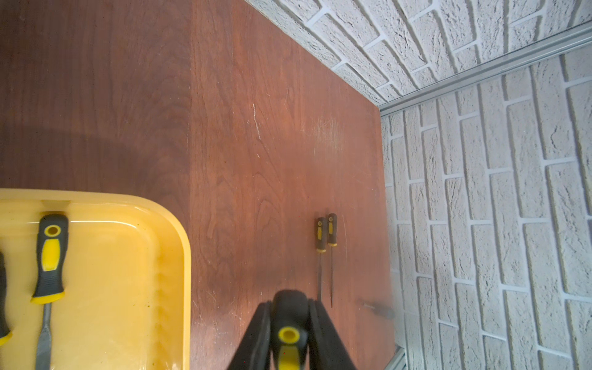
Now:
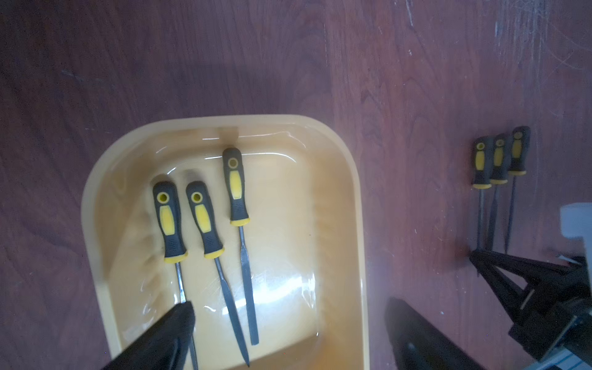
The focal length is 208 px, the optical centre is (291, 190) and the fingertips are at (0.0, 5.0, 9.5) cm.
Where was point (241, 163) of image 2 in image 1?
[65, 231]
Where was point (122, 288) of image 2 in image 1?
out of view
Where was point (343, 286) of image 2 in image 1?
[171, 363]
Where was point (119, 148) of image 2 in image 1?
out of view
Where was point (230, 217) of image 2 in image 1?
[33, 293]
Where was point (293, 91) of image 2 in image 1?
[150, 167]
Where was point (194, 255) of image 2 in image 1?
out of view
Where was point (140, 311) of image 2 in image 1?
out of view
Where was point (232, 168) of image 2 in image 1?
[49, 236]
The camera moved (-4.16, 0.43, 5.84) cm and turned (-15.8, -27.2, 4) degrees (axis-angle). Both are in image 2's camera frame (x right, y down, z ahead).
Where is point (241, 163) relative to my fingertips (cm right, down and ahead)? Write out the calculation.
Same point in image 1: (65, 231)
Lens distortion: small
Corrected for the turn = (65, 231) rotated by (15.8, 27.2, -4) degrees = (217, 177)
Disparity in x = 217 − 241 = -24 px
Pixels from centre = 217 − 291 = -74 px
Depth = (focal length × move right − pixels from centre × move ahead) / disparity = (208 × (-4.16) − (-74) × 5.84) / (-24) = (-865.28 − (-432.16)) / (-24) = -433.12 / (-24) = 18.0 cm
Right of the camera = (x − centre x) × depth / focal length = (241 − 291) × 18.0 / 208 = -4.3 cm
Down from the camera = (y − centre y) × depth / focal length = (163 − 190) × 18.0 / 208 = -2.3 cm
Offset = (right, down, depth) − fingertips = (-4.3, -2.3, 18.0) − (0.0, 5.0, 9.5) = (-4.3, -7.3, 8.5) cm
If I closed now, would that point be between the fingertips? no
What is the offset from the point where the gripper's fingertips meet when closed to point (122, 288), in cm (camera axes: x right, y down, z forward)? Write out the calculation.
Same point in image 1: out of view, so can't triangulate
Depth ≈ 12.7 cm
Right of the camera ≈ -10.3 cm
Down from the camera ≈ 5.6 cm
Offset = (right, down, depth) − fingertips = (-10.3, 5.6, 12.7) − (0.0, 5.0, 9.5) = (-10.3, 0.6, 3.2) cm
If I closed now, would that point be between the fingertips? no
